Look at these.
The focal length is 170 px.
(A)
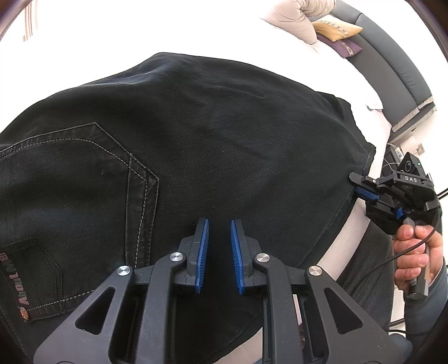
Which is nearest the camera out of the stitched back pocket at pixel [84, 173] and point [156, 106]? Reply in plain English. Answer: Going with the stitched back pocket at pixel [84, 173].
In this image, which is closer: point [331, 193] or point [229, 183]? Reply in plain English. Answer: That's point [229, 183].
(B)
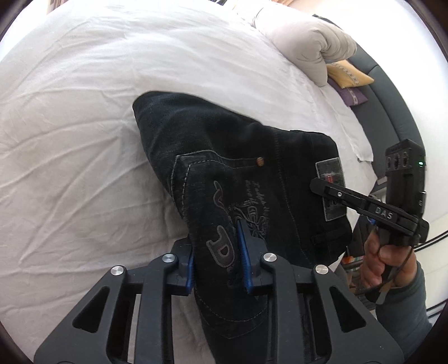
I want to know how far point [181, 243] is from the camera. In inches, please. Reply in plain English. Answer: Depth: 3.8 inches.
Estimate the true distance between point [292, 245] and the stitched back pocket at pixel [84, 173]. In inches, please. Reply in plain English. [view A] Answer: Best guess: 7.6 inches.
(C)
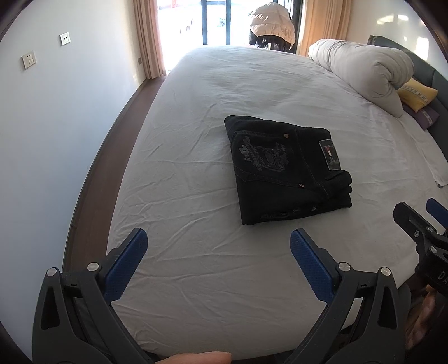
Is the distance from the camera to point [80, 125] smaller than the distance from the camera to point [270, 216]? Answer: No
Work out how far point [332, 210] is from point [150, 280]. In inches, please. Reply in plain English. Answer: roughly 8.5 inches
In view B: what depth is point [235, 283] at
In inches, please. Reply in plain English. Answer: 3.6 inches or so.
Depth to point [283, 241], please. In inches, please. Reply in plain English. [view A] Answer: Roughly 6.1 inches.
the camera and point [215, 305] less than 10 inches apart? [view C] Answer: Yes
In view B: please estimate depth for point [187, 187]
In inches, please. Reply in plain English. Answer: 4.0 inches, roughly.
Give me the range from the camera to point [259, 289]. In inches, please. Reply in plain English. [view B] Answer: 2.6 inches from the camera.
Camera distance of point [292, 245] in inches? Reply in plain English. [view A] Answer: 6.2 inches, roughly.
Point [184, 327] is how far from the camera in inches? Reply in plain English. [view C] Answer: It's 4.5 inches away.
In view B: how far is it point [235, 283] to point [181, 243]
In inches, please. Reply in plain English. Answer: That's roughly 1.6 inches.
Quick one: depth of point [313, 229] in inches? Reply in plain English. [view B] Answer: 6.8 inches, roughly.
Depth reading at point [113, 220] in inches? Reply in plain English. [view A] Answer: Point [113, 220] sits about 4.1 inches away.
